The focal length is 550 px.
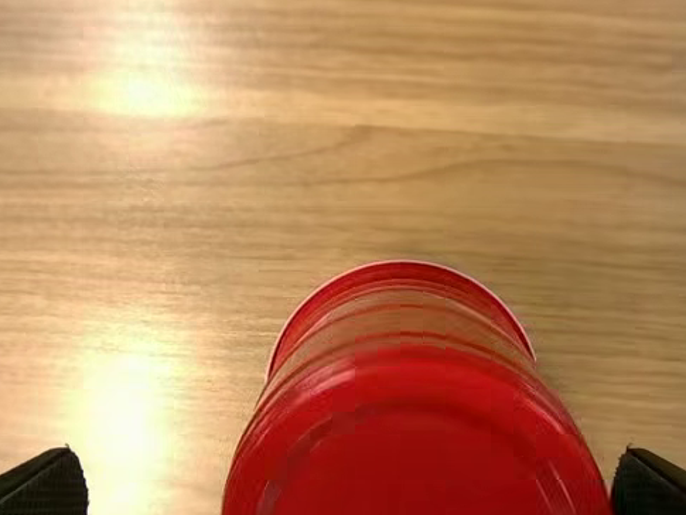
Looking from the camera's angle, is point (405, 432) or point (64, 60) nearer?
point (405, 432)

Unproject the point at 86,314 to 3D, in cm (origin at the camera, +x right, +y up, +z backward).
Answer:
(-9.6, -2.2, -20.6)

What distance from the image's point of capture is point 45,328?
0.207 meters

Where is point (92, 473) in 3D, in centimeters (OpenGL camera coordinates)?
(-9.5, -8.2, -20.4)

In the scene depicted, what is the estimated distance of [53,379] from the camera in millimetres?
206

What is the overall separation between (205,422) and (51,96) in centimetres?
13.6

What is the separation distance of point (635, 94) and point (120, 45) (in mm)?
186

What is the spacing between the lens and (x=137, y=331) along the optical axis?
0.204 m

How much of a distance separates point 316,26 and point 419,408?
16.1 centimetres

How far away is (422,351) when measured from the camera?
0.085m

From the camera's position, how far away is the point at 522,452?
0.262 feet

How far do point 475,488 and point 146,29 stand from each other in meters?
0.197

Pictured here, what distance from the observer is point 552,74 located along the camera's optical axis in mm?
193

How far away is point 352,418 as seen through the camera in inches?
3.23

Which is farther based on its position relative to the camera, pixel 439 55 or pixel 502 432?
pixel 439 55

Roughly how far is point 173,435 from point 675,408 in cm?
17.9

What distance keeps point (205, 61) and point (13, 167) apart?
0.084 meters

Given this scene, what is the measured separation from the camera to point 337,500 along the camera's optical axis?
8.3cm

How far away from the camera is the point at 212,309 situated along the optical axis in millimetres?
201

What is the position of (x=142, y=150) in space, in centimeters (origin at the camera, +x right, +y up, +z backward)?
(-7.5, 4.0, -20.5)
